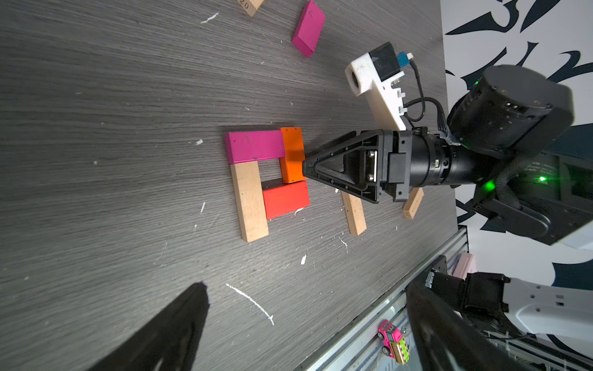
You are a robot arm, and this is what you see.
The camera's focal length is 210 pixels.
Q1. what in-plane offset gets the end effector aligned with the orange block in the wrist cam view
A1. 1.1cm left; 0.2cm up

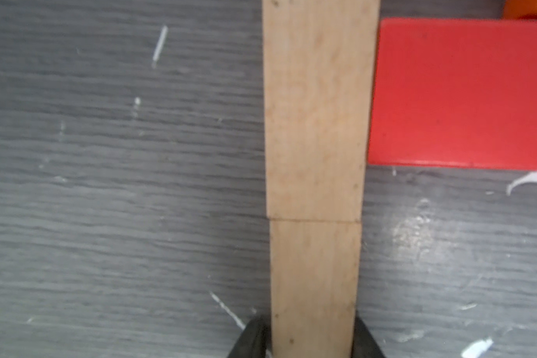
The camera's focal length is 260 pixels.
Q2. what in-plane offset gets the end effector aligned with the red block located at (505, 97) in the wrist cam view
A2. 4.4cm right; 7.9cm up

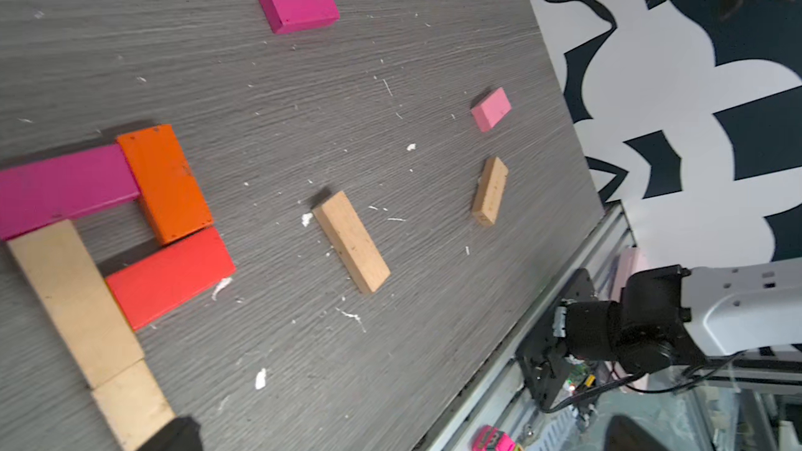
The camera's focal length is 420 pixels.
Q3. what in-plane offset gets the end effector aligned with the magenta bar located at (55, 191) in the wrist cam view
A3. 16.5cm left; 0.2cm up

